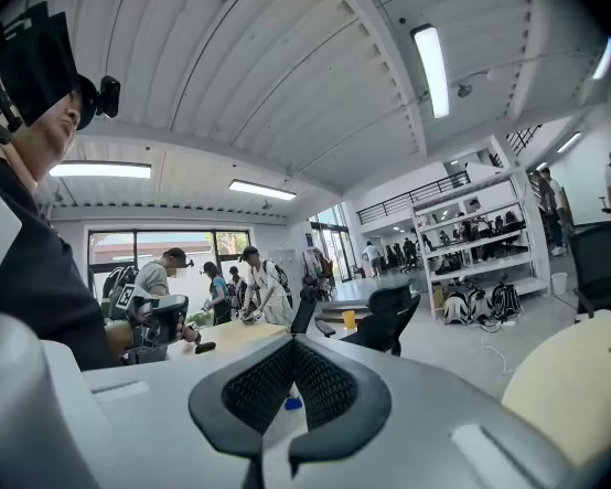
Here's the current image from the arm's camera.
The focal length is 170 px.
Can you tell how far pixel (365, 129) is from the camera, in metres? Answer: Around 2.004m.
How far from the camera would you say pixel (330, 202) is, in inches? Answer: Roughly 155.3in.
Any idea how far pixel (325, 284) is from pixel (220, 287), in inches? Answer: I'd say 136.1in.
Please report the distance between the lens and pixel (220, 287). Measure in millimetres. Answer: Around 2072mm.
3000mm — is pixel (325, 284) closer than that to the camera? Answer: No.
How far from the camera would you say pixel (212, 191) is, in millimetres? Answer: Close to 2614mm.
